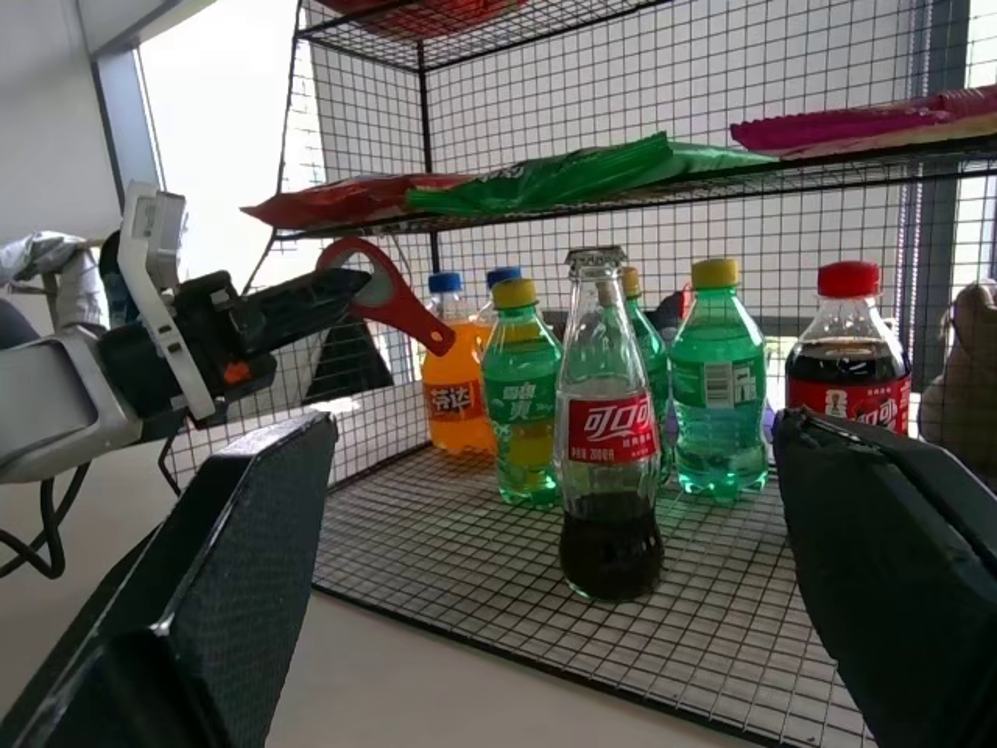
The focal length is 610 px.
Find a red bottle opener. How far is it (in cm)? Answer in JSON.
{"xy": [385, 299], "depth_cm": 43.6}
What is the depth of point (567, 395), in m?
0.310
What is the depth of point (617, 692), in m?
0.250
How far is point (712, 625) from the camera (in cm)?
28.5
